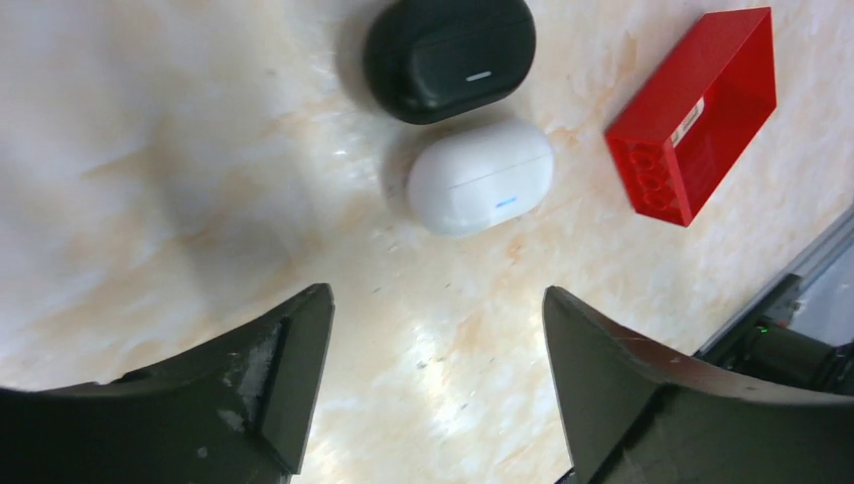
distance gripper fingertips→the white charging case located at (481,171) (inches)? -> 2 inches
